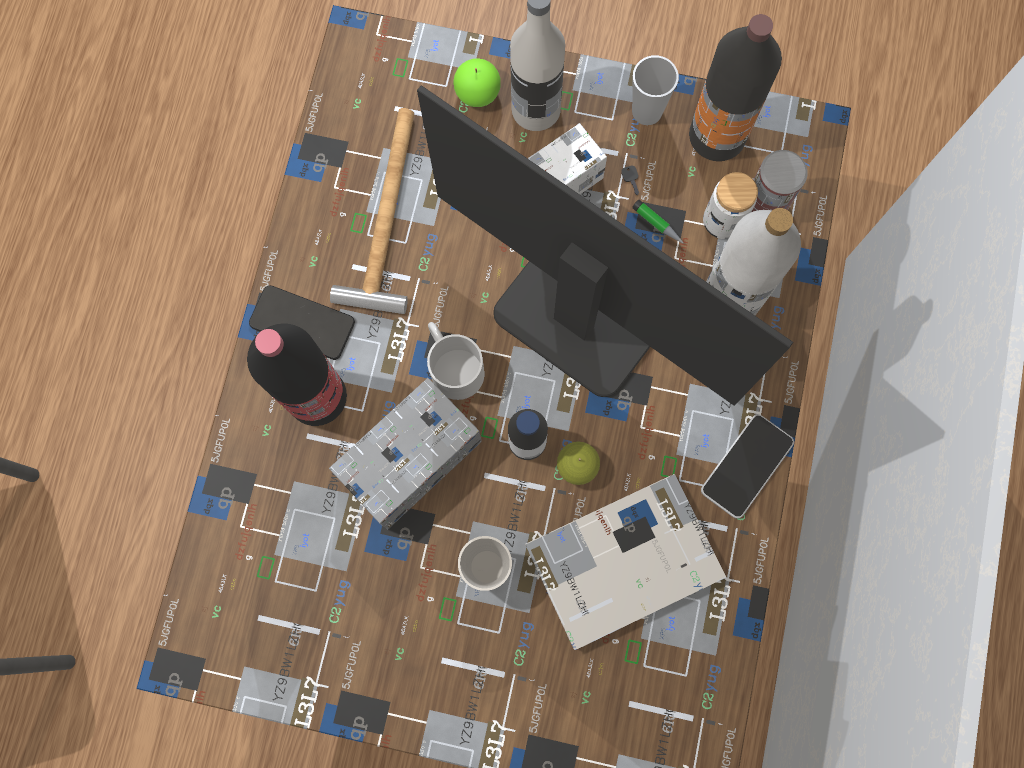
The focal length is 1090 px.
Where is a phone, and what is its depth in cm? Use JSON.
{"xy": [306, 316], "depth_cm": 160.3}
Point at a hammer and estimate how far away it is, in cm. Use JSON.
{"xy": [382, 231], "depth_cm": 161.3}
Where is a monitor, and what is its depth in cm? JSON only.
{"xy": [590, 273], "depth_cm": 132.9}
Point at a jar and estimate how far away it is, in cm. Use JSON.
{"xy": [729, 204], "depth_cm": 151.8}
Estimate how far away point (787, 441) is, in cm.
155.6
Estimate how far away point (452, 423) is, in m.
1.484
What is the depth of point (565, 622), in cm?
149.0
